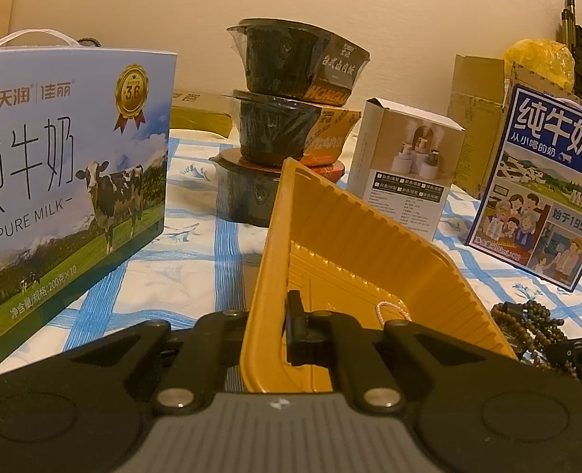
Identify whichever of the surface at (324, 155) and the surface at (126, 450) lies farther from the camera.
The surface at (324, 155).
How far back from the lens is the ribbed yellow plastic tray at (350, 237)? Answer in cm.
~34.6 cm.
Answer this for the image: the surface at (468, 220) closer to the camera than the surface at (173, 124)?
Yes.
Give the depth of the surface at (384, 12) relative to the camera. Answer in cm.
~108.4 cm.
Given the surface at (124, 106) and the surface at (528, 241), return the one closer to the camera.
The surface at (124, 106).
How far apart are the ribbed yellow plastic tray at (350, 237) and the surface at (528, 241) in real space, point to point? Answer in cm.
~36.1 cm.
